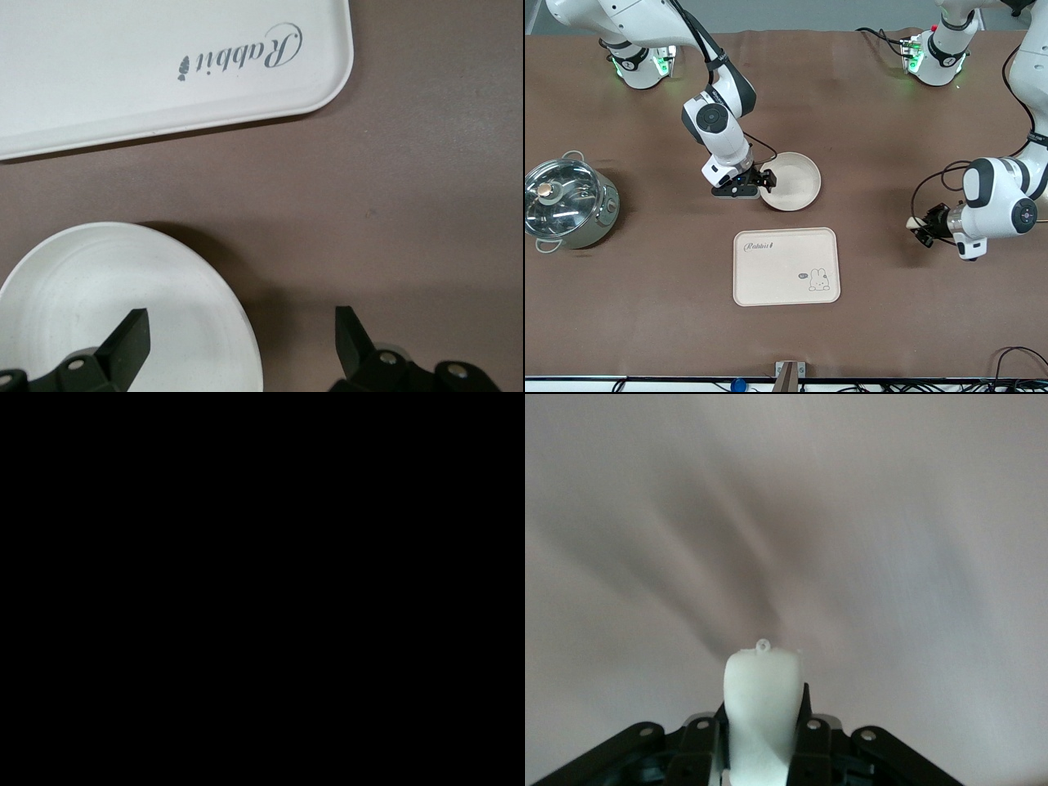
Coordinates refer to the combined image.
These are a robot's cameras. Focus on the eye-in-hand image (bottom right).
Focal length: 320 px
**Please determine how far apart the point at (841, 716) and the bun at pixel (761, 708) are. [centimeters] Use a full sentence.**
The segment joining the point at (841, 716) and the bun at pixel (761, 708) has a length of 12.1 centimeters.

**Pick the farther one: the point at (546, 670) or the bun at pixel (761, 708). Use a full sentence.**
Measured from the camera, the farther of the point at (546, 670) and the bun at pixel (761, 708) is the point at (546, 670).

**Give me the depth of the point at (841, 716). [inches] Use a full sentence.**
Along the camera's viewing axis, the point at (841, 716) is 8.7 inches out.

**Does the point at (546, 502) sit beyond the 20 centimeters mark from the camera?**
no

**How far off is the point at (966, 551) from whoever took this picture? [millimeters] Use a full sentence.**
In camera coordinates, the point at (966, 551) has a depth of 161 millimeters.

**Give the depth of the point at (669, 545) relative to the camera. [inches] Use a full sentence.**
The point at (669, 545) lies at roughly 6.3 inches from the camera.

